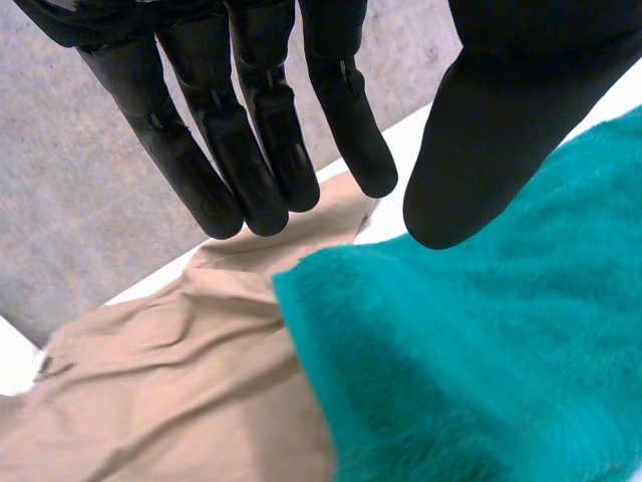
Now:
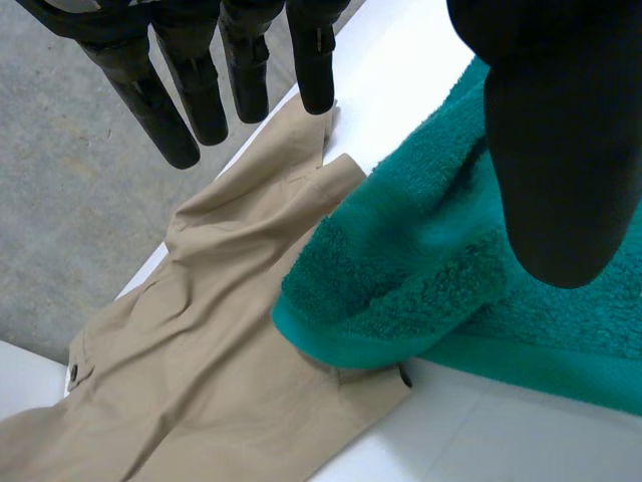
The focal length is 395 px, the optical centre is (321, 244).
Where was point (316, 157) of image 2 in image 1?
[350, 232]
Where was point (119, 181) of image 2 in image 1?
[158, 191]
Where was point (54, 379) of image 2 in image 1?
[26, 359]
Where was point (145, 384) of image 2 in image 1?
[111, 407]
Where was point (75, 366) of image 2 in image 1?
[49, 358]
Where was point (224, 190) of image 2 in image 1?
[253, 238]
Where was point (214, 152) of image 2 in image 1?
hidden
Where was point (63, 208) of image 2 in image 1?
[98, 200]
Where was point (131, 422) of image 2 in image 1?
[83, 444]
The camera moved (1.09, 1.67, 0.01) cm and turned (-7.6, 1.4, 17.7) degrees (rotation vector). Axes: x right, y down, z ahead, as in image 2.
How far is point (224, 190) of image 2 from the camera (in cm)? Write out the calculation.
In image 1: (253, 238)
Lens distortion: small
Corrected for the turn = (253, 238) rotated by (7.6, -1.4, -17.7) degrees = (236, 209)
Disparity in y = 209 - 190 = 19 px
Pixels from centre = 209 - 244 = -35 px
Depth = (focal length × move down - pixels from centre × move ahead) / disparity = (395 × 1.67 - (-35) × 0.01) / 19 = (659.65 - (-0.35)) / 19 = 660 / 19 = 34.7 cm
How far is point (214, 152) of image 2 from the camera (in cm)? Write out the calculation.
In image 1: hidden, so can't triangulate
Depth ≈ 60.3 cm
